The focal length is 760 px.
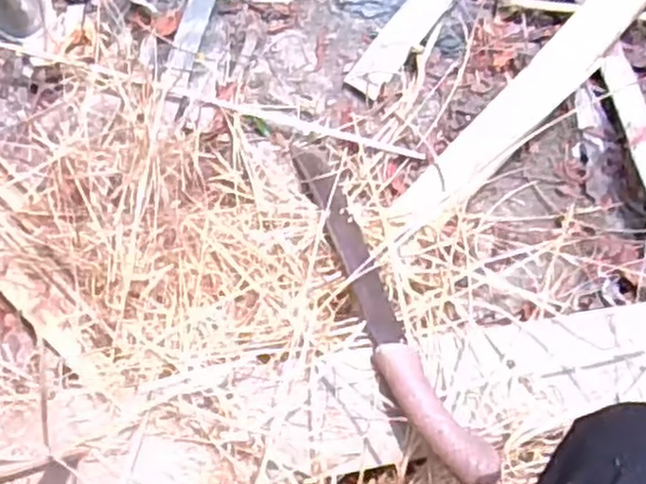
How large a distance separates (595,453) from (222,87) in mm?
592

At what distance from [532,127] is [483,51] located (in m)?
0.14

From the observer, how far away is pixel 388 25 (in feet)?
2.97

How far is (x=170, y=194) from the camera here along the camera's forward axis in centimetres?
70.7

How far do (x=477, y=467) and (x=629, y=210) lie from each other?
1.304ft

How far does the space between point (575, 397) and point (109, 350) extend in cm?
41.4

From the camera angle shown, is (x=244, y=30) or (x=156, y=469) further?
(x=244, y=30)

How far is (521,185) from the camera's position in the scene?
838mm

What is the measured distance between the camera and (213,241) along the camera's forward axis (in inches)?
28.26

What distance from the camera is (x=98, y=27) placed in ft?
2.97

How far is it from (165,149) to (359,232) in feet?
0.68

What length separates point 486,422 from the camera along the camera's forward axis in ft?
2.12

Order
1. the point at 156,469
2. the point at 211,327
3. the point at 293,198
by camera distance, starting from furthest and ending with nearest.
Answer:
the point at 293,198
the point at 211,327
the point at 156,469

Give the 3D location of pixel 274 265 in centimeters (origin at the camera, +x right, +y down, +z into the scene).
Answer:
(-4.6, 2.2, 71.5)

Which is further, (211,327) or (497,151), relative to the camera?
(497,151)

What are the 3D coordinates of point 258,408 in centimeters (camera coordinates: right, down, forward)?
(-5.3, 13.6, 61.8)

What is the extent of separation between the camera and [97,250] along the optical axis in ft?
2.31

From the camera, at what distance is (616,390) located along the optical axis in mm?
673

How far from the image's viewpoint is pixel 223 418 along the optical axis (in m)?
0.61

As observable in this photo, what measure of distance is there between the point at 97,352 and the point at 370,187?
32.5cm

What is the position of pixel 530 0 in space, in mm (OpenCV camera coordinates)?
(253, -296, 929)

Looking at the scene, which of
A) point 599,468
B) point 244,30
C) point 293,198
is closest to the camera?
point 599,468
